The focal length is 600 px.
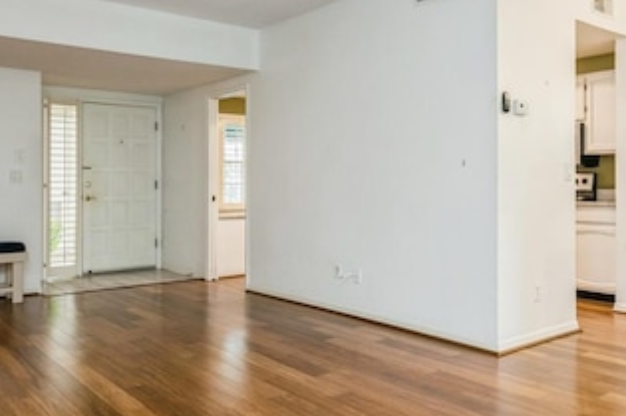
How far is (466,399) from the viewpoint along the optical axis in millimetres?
3209

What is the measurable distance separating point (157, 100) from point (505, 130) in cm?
523

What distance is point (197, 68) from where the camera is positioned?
6075mm

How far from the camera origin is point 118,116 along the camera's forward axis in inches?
300

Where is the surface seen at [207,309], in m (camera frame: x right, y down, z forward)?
(-0.96, 0.92, 5.50)

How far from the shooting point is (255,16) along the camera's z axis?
567 centimetres

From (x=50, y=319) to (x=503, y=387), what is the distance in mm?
3747

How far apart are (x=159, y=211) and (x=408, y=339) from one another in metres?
4.64

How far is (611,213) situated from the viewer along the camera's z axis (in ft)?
18.4

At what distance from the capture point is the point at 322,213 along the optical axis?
5463 millimetres

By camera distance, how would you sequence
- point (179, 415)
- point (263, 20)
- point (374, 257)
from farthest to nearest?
point (263, 20), point (374, 257), point (179, 415)

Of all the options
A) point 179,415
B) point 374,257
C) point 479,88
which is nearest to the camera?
point 179,415

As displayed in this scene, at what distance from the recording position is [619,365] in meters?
3.77

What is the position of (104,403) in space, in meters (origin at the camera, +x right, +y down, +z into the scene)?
(-1.10, 1.02, 3.18)

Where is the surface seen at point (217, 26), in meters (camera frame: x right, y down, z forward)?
(-0.95, -1.81, 5.90)

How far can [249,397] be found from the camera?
3.26m

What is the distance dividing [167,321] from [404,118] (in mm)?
2554

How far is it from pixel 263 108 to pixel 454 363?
3389 mm

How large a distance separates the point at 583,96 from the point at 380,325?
3347 mm

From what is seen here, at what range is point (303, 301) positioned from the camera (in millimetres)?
5692

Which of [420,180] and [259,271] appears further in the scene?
[259,271]

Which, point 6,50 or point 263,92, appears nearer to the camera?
point 6,50

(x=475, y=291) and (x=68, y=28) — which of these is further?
(x=68, y=28)
